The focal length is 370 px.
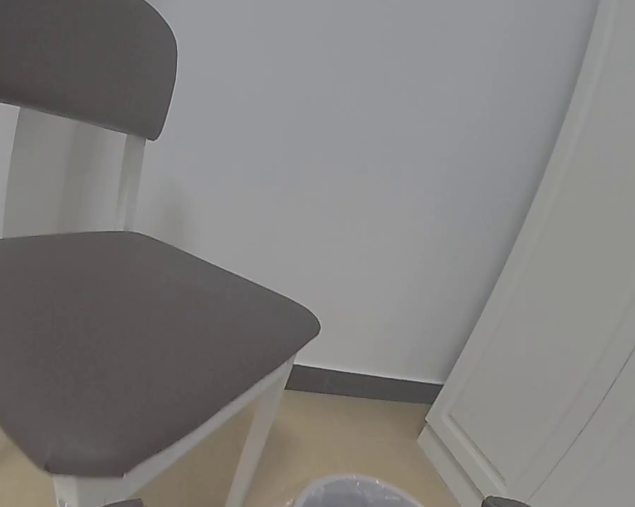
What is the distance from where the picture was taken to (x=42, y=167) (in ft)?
1.956

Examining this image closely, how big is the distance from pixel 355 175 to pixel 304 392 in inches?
25.88

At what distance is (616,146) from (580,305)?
36.1 cm

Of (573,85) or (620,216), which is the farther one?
(573,85)

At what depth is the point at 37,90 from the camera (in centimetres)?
35.9

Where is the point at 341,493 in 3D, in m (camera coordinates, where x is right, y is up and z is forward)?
(0.036, -0.335, 0.443)

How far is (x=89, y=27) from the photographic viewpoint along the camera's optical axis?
39.1 cm

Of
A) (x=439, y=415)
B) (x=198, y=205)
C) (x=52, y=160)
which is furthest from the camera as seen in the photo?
(x=439, y=415)

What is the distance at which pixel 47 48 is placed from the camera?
350 millimetres

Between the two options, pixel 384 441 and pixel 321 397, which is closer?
pixel 384 441

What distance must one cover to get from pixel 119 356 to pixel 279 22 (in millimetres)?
807

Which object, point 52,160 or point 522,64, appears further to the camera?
point 522,64

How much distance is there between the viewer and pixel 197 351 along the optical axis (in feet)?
0.969

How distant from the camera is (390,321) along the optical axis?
109.0 cm

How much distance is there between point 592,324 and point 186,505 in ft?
2.866

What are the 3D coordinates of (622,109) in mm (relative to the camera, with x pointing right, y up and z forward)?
(674, 353, 666)

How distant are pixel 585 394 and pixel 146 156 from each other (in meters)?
1.052

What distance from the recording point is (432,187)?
998 mm

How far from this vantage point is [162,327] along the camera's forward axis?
0.313 m

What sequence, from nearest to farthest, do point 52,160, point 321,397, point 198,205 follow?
point 52,160
point 198,205
point 321,397

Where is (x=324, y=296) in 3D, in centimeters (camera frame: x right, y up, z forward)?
(1.9, -11.7, 100.4)

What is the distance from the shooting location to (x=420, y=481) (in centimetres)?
82.1

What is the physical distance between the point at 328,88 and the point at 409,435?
998 millimetres
